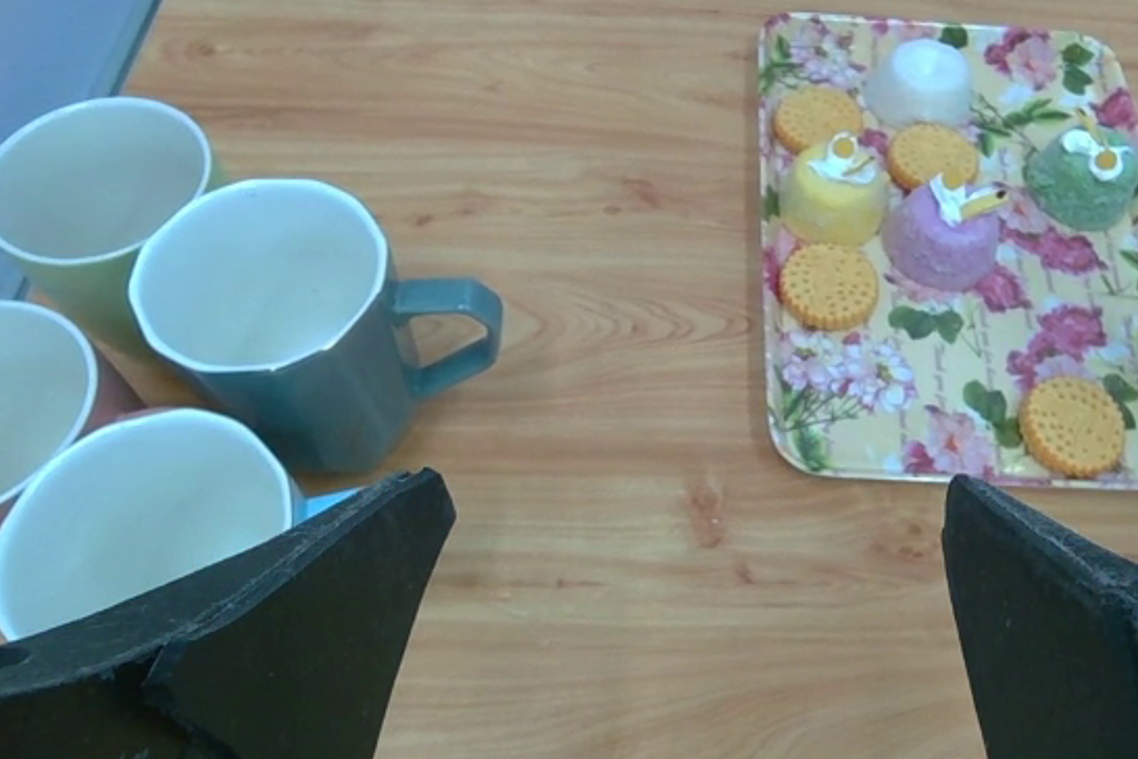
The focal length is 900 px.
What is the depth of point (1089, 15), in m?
0.57
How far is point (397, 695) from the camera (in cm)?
34.6
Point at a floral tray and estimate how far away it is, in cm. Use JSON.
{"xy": [893, 395], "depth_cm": 42.0}
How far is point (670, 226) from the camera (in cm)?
46.6
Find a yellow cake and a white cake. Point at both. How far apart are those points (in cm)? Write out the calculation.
Yellow cake: at (838, 182), depth: about 44.3 cm
White cake: at (918, 86), depth: about 48.7 cm
Gap across the image: about 8.0 cm
Depth gap = 48.7 - 44.3 = 4.4 cm
Total distance = sqrt(gap across the image^2 + depth gap^2) = sqrt(8.0^2 + 4.4^2) = 9.1 cm
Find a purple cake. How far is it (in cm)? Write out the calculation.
Position in the image: (943, 228)
Edge pixels: (885, 224), (996, 243)
Size in the image = sqrt((996 - 885)^2 + (243 - 224)^2) = 113 px
Real size: about 5.4 cm
Depth = focal length * real size / size in the image = 900 * 5.4 / 113 = 43.0 cm
